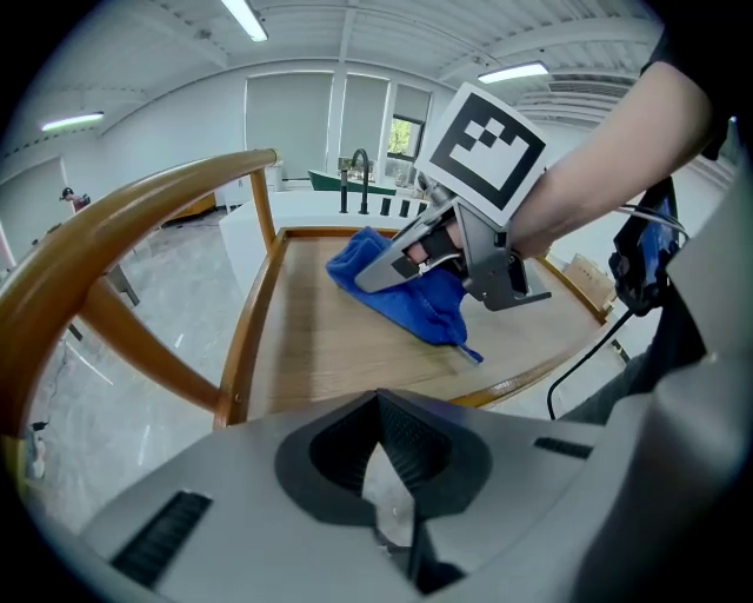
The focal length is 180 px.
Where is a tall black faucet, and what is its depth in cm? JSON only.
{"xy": [361, 151], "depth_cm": 66.6}
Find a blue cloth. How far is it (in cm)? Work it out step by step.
Position in the image: (425, 306)
Opposite edges: (397, 324), (426, 274)
Apparent size = sqrt((426 - 397)^2 + (324 - 274)^2) = 58 px
Real size ≈ 5.6 cm
Depth = focal length * real size / apparent size = 180 * 5.6 / 58 = 17.4 cm
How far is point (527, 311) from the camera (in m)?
0.225
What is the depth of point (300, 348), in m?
0.145
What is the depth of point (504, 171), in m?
0.070
